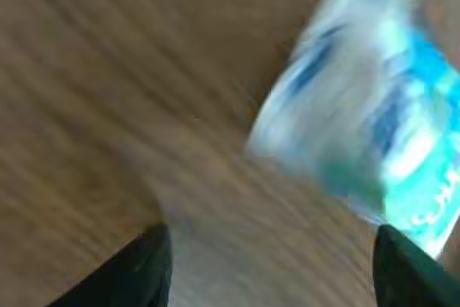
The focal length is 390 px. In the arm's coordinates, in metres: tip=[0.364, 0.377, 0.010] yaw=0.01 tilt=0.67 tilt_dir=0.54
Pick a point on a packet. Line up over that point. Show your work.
Packet: at (385, 134)
Where the gripper would land: (233, 220)
Gap right in the picture ≈ 0.024 m
Gap up in the picture ≈ 0.027 m
Picture right, in the arm's axes = (cos(yaw), sin(yaw)) = (cos(0.01), sin(0.01)) = (1.000, 0.010)
Picture up, in the arm's axes = (-sin(yaw), cos(yaw)) = (-0.010, 1.000)
Move = gap right * picture right + gap up * picture up = 0.024 * (1.000, 0.010) + 0.027 * (-0.010, 1.000) = (0.024, 0.027) m
New position = tip + move = (0.364, 0.377) + (0.024, 0.027) = (0.388, 0.404) m
Distance to move = sqrt(0.024^2 + 0.027^2) = 0.036 m
Lined up to begin with (within 0.02 m)? 0.036 >= 0.02, so no
